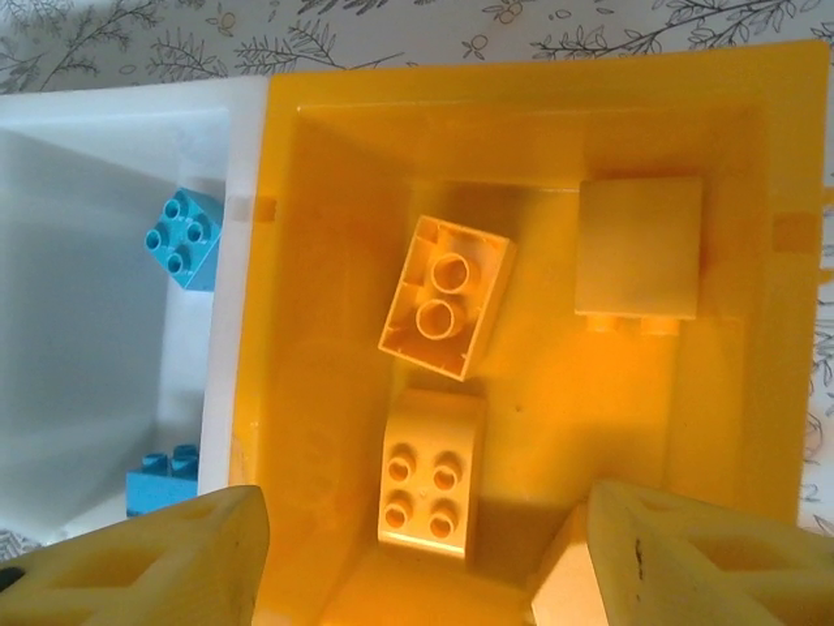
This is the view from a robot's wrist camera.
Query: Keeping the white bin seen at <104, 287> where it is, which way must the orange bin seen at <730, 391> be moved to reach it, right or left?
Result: left
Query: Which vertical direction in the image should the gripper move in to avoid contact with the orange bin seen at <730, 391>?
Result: down
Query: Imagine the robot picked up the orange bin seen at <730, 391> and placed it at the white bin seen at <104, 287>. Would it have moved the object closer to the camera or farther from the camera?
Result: farther
